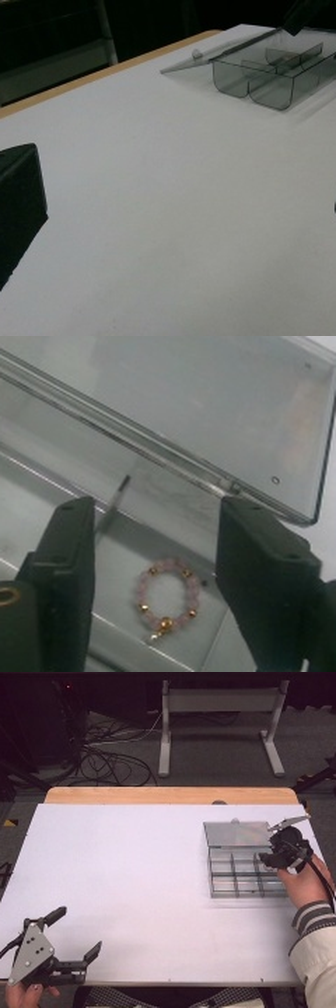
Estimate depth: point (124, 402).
17.8 cm.
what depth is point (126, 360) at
18.6 cm.
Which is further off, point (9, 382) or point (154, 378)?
Point (154, 378).
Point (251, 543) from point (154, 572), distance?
8.1 cm.
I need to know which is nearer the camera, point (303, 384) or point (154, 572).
Point (154, 572).
